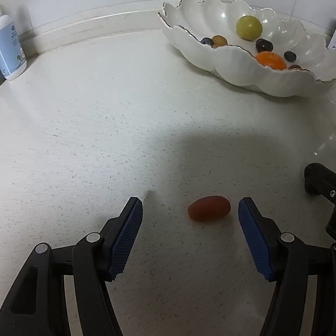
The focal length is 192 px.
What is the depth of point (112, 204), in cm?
13.3
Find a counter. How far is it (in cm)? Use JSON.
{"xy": [99, 132], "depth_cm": 17.0}
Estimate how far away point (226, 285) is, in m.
0.106
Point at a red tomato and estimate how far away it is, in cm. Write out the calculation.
Pixel: (209, 208)
Endpoints: (188, 214), (230, 204)
Apparent span = √((230 - 188)² + (214 - 204)²) = 43 px
Physical span ≈ 3.0 cm
Distance from the camera = focal length × physical span / apparent span = 192 × 3.0 / 43 = 13.4 cm
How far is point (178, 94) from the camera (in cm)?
20.7
